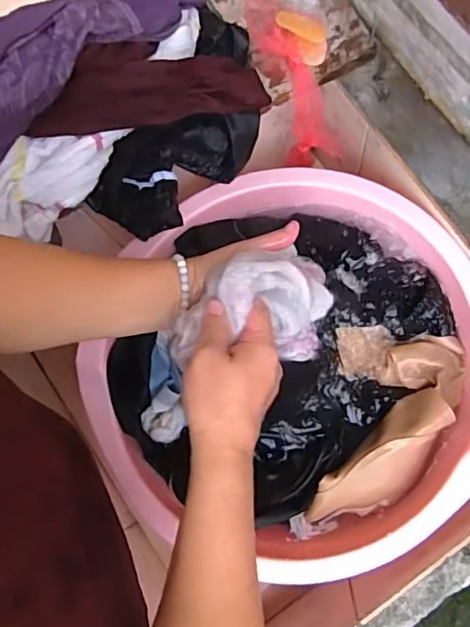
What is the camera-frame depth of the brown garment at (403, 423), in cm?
55.8
